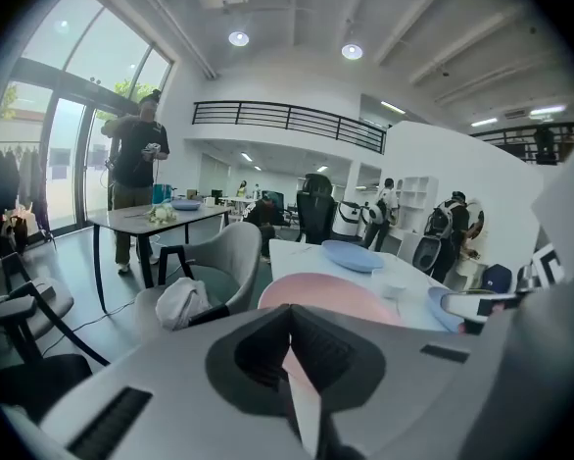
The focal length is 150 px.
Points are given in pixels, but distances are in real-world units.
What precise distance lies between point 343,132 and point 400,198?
2.577m

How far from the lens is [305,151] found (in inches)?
181.82

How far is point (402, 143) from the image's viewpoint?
2969 mm

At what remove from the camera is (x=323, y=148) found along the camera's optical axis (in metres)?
3.841

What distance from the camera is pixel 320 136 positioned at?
12.335 ft

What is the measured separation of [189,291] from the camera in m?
0.467

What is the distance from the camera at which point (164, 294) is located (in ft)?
1.335

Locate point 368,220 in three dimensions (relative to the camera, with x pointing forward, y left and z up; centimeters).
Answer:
(353.0, -210.1, 25.9)

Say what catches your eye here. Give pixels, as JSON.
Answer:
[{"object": "person", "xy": [134, 175]}]

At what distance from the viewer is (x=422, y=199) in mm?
2221

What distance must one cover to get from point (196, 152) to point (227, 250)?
5.603m

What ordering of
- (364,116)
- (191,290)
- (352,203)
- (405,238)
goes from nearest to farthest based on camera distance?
(191,290), (405,238), (352,203), (364,116)

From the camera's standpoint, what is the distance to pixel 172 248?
61.4cm

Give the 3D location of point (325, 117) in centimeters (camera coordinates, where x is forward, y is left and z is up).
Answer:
(374.5, -115.0, 336.5)

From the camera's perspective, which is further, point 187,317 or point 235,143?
point 235,143

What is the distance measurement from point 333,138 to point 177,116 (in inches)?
180.68

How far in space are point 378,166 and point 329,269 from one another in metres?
4.830

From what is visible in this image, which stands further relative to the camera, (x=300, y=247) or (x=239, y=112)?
(x=239, y=112)
